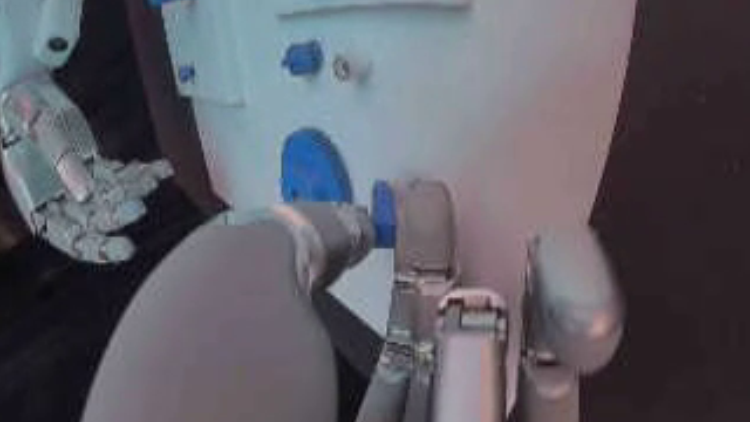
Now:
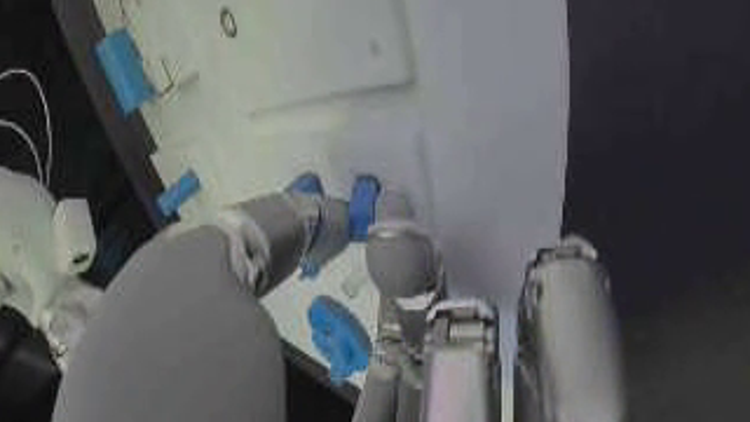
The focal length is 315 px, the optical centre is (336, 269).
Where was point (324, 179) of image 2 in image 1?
out of view
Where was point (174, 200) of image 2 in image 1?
out of view
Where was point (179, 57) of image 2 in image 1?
out of view
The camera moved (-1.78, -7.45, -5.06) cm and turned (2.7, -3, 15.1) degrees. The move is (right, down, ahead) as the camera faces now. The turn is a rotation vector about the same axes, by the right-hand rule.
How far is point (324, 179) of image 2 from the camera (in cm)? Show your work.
Same point in image 1: out of view, so can't triangulate
Depth by eye ≈ 15.6 cm
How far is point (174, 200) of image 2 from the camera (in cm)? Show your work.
Same point in image 1: out of view, so can't triangulate
Depth by eye ≈ 24.5 cm
